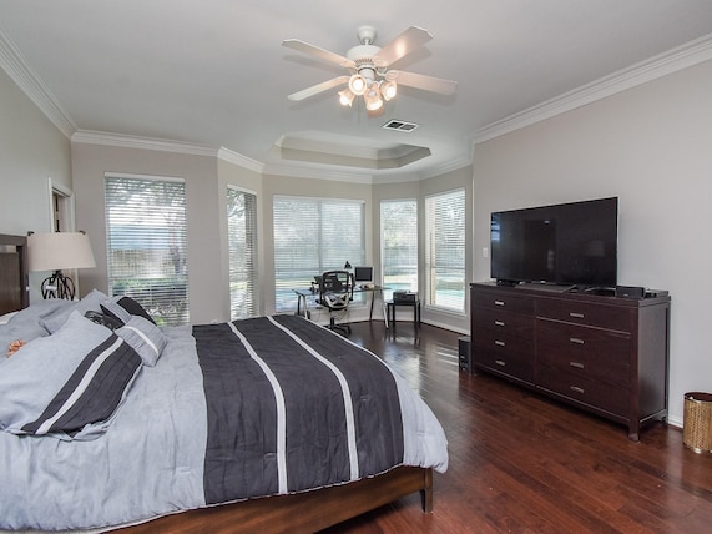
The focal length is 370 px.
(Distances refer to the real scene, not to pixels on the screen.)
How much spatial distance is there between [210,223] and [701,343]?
195 inches

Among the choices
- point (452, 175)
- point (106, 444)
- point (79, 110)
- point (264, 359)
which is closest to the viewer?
point (106, 444)

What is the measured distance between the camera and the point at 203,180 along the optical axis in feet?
15.7

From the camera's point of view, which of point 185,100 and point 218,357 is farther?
point 185,100

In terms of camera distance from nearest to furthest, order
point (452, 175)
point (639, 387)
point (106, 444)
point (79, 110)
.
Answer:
1. point (106, 444)
2. point (639, 387)
3. point (79, 110)
4. point (452, 175)

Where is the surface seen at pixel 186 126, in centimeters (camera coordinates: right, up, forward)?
(-179, 148, 403)

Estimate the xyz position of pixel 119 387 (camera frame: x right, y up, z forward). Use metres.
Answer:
(-0.95, -0.48, 1.53)

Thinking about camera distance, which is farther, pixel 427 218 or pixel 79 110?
pixel 427 218

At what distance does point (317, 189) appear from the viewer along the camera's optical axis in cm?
621

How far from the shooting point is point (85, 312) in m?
2.23

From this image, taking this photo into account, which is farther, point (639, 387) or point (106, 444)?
point (639, 387)

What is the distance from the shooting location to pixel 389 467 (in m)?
1.68

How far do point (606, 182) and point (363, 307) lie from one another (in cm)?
433

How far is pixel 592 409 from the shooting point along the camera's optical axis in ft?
8.85

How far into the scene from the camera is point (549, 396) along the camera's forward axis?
3.05 metres

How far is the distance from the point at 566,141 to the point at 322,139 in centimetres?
328

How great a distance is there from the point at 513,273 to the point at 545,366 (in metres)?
0.89

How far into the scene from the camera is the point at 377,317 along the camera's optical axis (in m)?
6.72

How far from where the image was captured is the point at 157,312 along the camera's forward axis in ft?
15.4

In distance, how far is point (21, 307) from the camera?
8.15 feet

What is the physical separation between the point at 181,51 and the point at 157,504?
2615 millimetres

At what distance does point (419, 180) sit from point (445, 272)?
65.6 inches

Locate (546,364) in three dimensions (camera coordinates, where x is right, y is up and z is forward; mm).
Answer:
(1575, -805, 3029)
